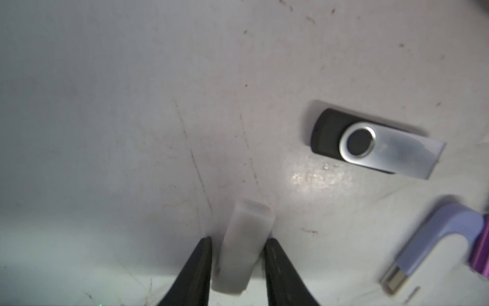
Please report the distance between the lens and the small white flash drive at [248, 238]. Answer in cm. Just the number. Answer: 9.0
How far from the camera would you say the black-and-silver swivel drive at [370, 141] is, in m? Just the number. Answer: 0.071
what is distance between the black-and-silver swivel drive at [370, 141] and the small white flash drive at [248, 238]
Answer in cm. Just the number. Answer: 7.1
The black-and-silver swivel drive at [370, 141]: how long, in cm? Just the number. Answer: 5.4
